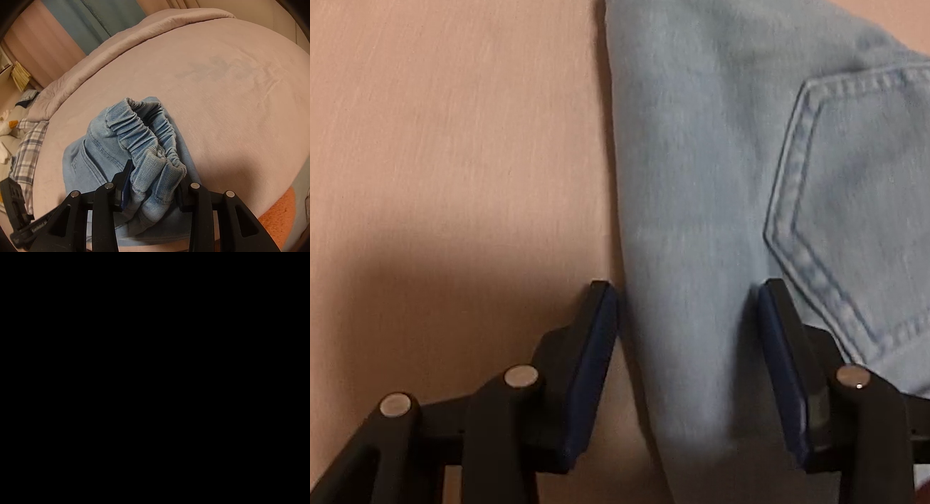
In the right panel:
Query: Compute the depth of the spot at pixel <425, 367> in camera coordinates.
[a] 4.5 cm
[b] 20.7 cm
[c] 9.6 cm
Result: c
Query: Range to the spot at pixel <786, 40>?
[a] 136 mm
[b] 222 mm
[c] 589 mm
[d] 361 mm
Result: a
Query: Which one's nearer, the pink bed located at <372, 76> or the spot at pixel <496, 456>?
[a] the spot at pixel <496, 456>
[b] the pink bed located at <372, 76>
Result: a
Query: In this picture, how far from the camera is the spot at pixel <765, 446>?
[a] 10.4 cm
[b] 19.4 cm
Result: a
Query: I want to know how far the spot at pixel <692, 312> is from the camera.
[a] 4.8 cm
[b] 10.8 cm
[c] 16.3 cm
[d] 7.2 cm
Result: b
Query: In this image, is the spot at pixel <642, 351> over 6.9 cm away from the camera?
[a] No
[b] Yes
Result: b
